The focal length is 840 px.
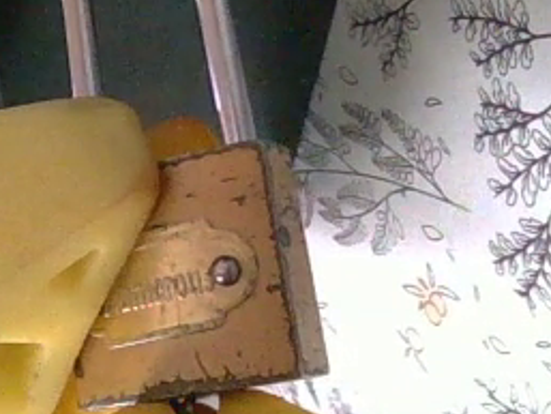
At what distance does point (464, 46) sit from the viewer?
0.457ft

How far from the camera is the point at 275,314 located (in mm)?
86

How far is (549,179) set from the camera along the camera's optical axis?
0.429 ft

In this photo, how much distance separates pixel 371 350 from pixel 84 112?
0.132 meters

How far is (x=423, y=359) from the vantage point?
0.609 feet

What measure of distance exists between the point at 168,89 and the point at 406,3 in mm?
56

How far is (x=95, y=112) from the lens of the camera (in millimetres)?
93

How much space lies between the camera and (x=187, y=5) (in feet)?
0.524

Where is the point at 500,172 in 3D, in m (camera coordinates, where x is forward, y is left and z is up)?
(0.141, -0.037, 0.006)

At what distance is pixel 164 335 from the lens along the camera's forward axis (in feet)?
0.300

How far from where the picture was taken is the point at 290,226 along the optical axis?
0.091m

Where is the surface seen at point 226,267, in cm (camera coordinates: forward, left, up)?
(8.9, 0.5, -0.6)

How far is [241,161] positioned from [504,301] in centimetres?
7.8

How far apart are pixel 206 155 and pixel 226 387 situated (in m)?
0.024

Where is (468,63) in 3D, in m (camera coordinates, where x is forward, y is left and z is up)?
(0.140, -0.032, 0.024)

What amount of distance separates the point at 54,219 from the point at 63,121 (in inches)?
0.48

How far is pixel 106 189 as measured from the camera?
8.9cm
